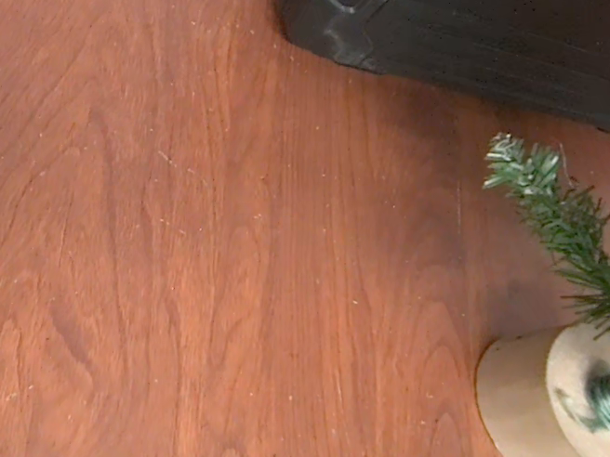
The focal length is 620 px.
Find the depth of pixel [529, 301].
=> 17.6 in
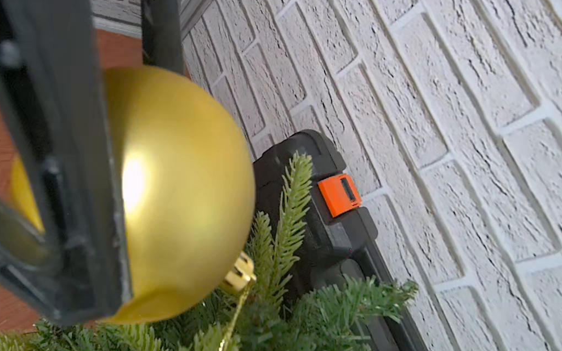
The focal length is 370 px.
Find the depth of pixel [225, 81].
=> 30.7 in
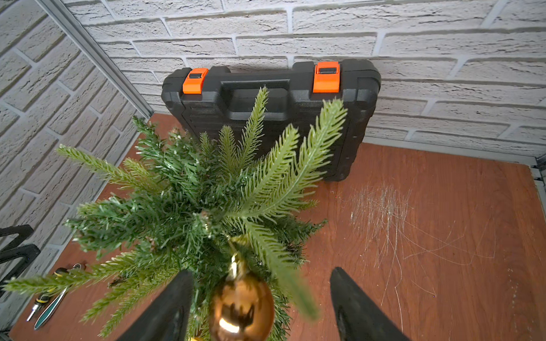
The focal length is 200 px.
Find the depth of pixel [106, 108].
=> 26.0 in
